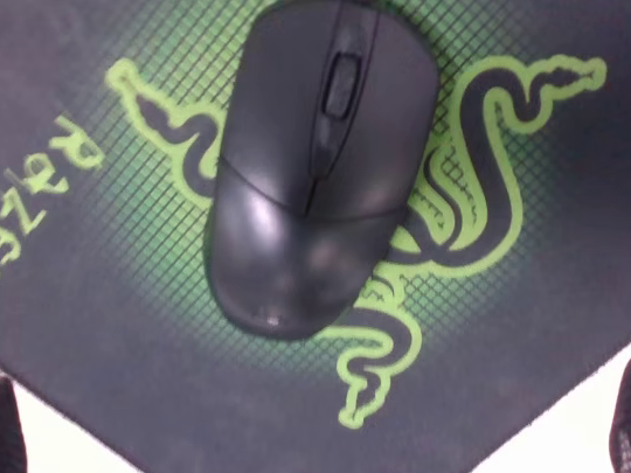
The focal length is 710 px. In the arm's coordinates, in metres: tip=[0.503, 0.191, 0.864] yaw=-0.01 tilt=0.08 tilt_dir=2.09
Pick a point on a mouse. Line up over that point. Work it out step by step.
Mouse: pixel (337, 85)
Where the gripper would land: (313, 253)
Error right in the image ≈ 0.006 m
Error up in the image ≈ 0.047 m
Image right, in the arm's axes = (cos(yaw), sin(yaw)) = (cos(-0.01), sin(-0.01)) = (1.000, -0.010)
Image up, in the arm's axes = (-sin(yaw), cos(yaw)) = (0.010, 1.000)
Move = error right × image right + error up × image up = 0.006 × (1.000, -0.010) + 0.047 × (0.010, 1.000) = (0.006, 0.047) m
Target = tip + move = (0.503, 0.191) + (0.006, 0.047) = (0.509, 0.238) m
Distance to move = √(0.006² + 0.047²) = 0.047 m
Lined up already (within 0.02 m)? 0.047 ≥ 0.02, so no
